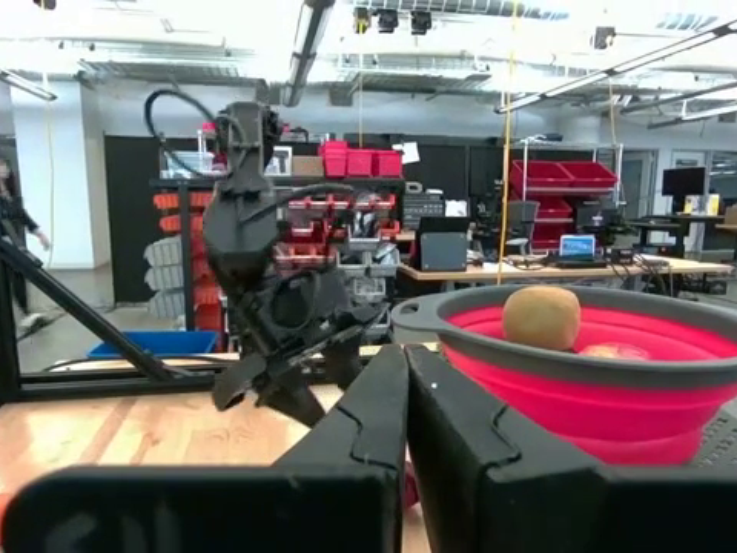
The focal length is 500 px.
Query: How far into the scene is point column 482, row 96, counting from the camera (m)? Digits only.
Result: 5.44
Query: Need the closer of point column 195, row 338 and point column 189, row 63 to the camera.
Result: point column 195, row 338
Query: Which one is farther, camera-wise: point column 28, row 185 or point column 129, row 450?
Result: point column 28, row 185
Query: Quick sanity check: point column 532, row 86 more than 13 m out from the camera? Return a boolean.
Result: False
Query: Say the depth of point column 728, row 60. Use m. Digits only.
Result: 5.09
